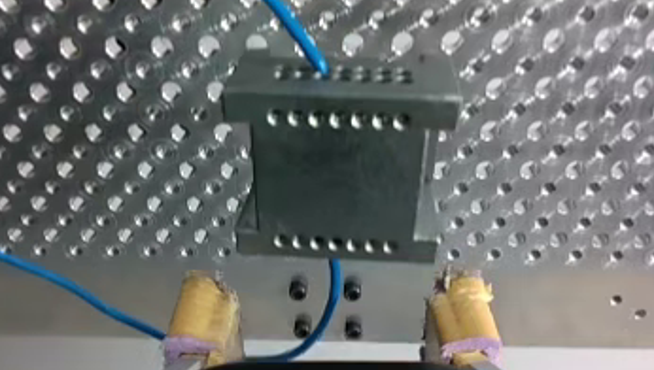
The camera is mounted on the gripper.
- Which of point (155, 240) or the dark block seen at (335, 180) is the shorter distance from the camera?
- the dark block seen at (335, 180)
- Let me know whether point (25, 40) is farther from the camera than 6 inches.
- yes
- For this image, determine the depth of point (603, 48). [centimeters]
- 23 centimeters
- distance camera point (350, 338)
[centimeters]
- 32 centimeters
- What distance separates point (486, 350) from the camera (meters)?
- 0.11 meters
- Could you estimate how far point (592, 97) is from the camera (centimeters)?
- 24 centimeters
